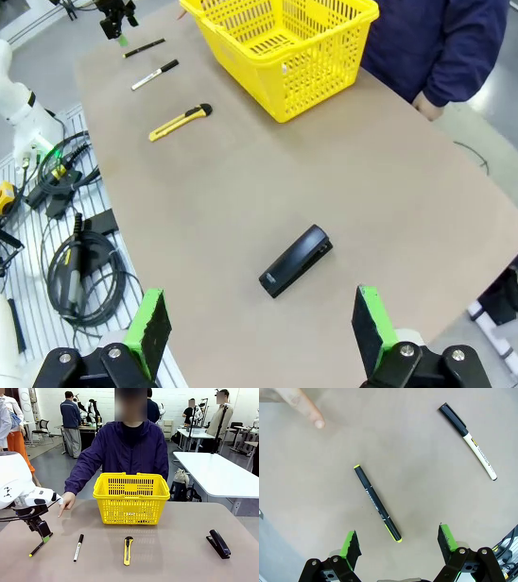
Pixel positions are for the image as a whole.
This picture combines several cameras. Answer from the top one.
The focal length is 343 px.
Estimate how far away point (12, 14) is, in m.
2.99
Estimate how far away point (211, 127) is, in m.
0.68
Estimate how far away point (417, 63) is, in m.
0.72
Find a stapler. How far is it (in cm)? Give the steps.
Location: (296, 260)
Opposite edges: (265, 289), (326, 233)
Apparent size = sqrt((326 - 265)^2 + (289 - 233)^2) = 83 px
Actual size ≈ 11.3 cm
Distance = focal length * actual size / apparent size = 343 * 11.3 / 83 = 46.7 cm
